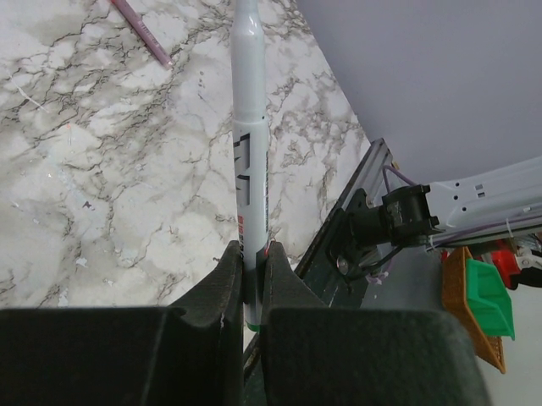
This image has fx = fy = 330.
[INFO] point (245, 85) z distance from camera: 81 mm
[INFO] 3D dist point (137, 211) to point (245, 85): 254 mm
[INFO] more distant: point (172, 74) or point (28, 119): point (172, 74)
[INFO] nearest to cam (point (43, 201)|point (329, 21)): point (43, 201)
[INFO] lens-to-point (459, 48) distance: 631 mm
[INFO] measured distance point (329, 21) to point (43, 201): 659 mm
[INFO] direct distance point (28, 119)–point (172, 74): 165 mm
